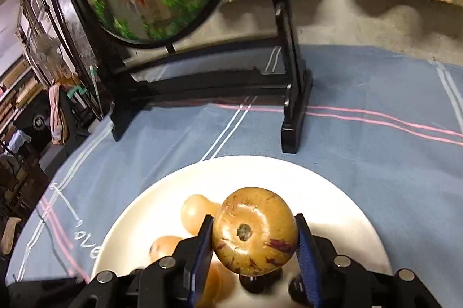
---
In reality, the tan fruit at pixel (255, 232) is 40 mm wide.
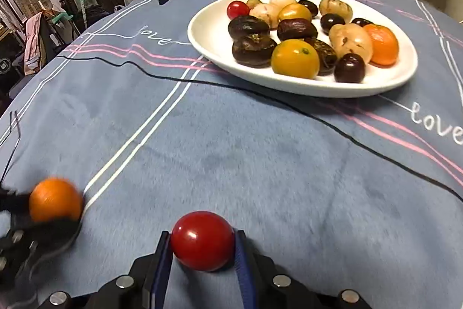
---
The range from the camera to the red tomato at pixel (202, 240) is 106 mm.
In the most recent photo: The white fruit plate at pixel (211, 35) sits 230 mm from the camera.
